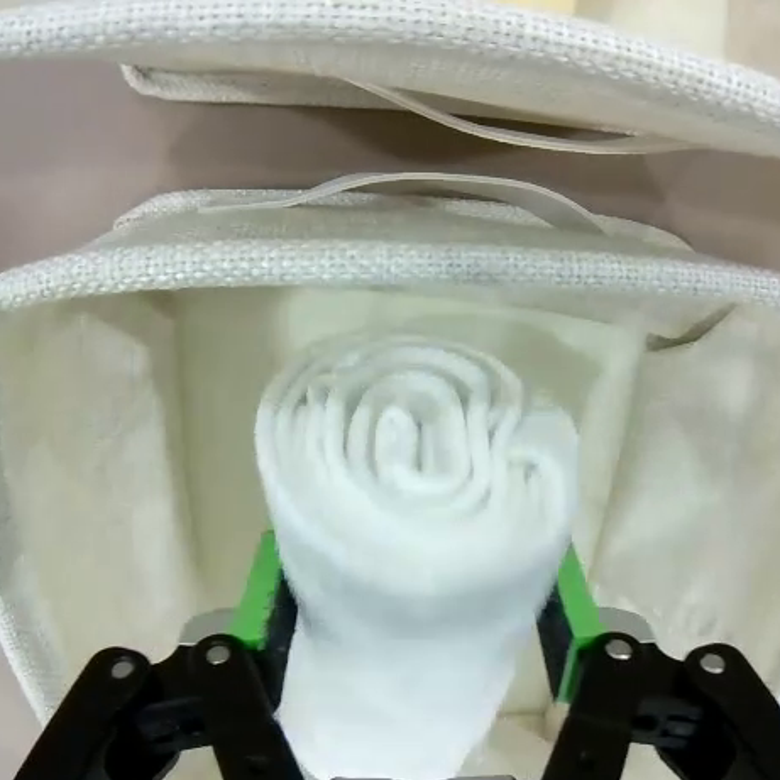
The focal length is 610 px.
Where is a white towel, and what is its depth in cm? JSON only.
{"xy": [415, 508], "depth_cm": 10.4}
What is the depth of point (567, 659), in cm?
10.7
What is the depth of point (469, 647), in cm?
11.8
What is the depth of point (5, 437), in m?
0.11
